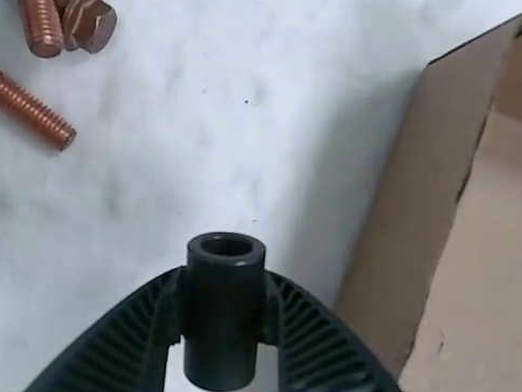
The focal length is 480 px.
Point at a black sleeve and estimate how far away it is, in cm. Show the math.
Location: (225, 318)
Opposite edges: (181, 309), (264, 315)
Span in the image = sqrt((264 - 181)**2 + (315 - 309)**2) = 83 px
True span ~ 2.1 cm
Depth = focal length * true span / span in the image = 480 * 2.1 / 83 = 12.1 cm
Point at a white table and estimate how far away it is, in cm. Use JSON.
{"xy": [204, 119], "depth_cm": 16.8}
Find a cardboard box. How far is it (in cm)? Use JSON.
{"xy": [418, 204], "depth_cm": 15.2}
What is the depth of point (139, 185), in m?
0.17
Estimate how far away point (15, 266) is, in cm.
15.9
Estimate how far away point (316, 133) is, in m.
0.18
